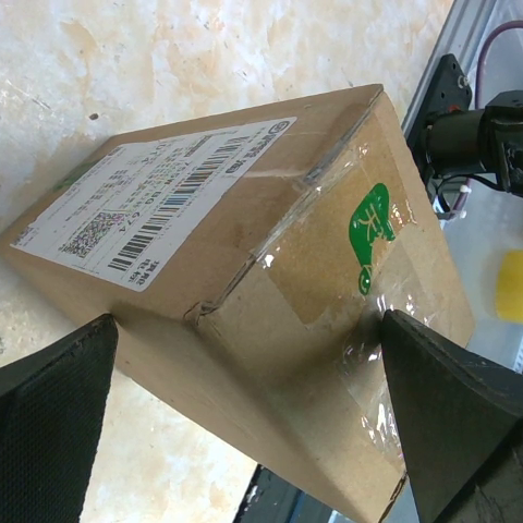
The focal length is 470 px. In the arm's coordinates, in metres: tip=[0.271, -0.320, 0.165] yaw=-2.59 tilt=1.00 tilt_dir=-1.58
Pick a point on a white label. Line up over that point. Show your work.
White label: at (112, 229)
Going straight down, the gripper lands at: (250, 322)
Gap right in the image ≈ -0.026 m
Gap up in the image ≈ 0.029 m
Image right, in the arm's axes = (cos(yaw), sin(yaw)) = (cos(-2.59), sin(-2.59)) = (-0.852, -0.524)
Image up, in the arm's axes = (-sin(yaw), cos(yaw)) = (0.524, -0.852)
Move = gap right × image right + gap up × image up = -0.026 × (-0.852, -0.524) + 0.029 × (0.524, -0.852) = (0.037, -0.011) m
New position = tip + move = (0.271, -0.320) + (0.037, -0.011) = (0.308, -0.331) m
Length of the move = √(0.037² + (-0.011)²) = 0.039 m
Lined up before the move (within 0.02 m)? 0.039 ≥ 0.02, so no
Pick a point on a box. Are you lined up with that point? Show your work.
Box: at (241, 229)
Going straight down, the gripper lands at: (250, 322)
Gap right in the image ≈ -0.019 m
Gap up in the image ≈ 0.030 m
Image right, in the arm's axes = (cos(yaw), sin(yaw)) = (cos(-2.59), sin(-2.59)) = (-0.852, -0.524)
Image up, in the arm's axes = (-sin(yaw), cos(yaw)) = (0.524, -0.852)
Move = gap right × image right + gap up × image up = -0.019 × (-0.852, -0.524) + 0.030 × (0.524, -0.852) = (0.032, -0.016) m
New position = tip + move = (0.271, -0.320) + (0.032, -0.016) = (0.303, -0.336) m
Length of the move = √(0.032² + (-0.016)²) = 0.036 m
Lined up (within 0.02 m)? 0.036 ≥ 0.02, so no
